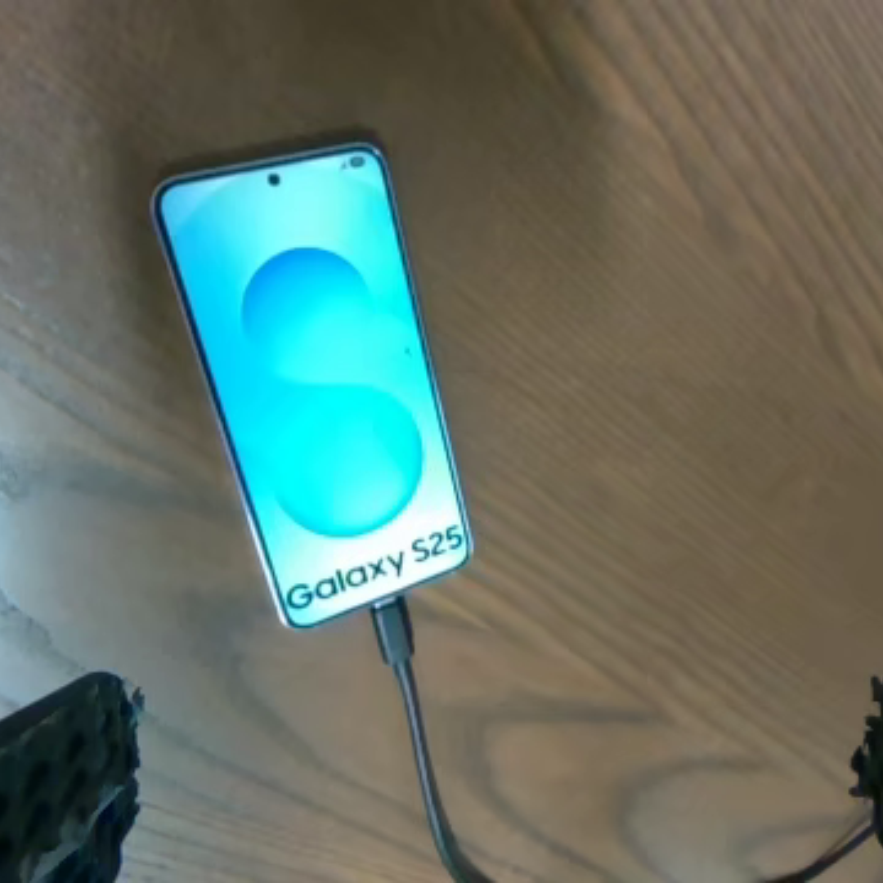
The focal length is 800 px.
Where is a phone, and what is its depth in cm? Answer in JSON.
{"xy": [280, 234], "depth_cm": 23.5}
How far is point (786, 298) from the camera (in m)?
0.35
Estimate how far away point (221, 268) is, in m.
0.23
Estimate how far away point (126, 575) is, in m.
0.24
